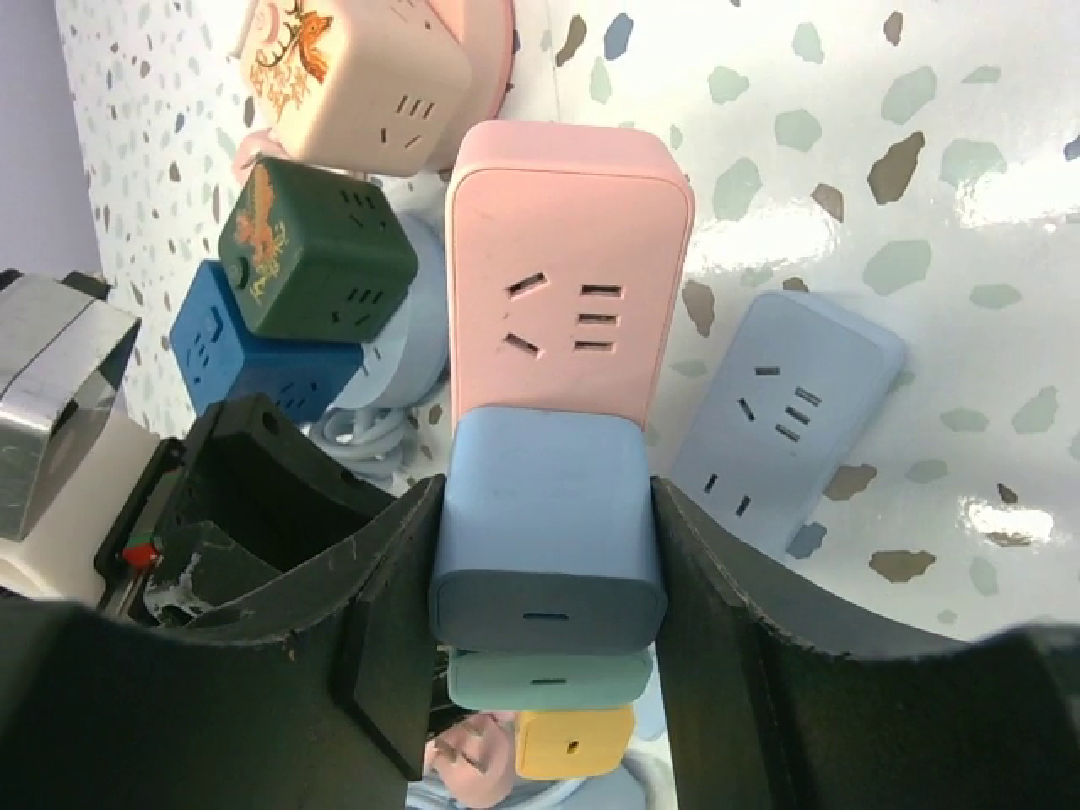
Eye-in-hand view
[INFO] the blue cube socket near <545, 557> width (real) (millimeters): 39
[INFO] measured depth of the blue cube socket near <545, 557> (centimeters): 12
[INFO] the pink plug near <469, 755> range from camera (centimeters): 22
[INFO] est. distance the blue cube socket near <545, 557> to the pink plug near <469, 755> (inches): 6
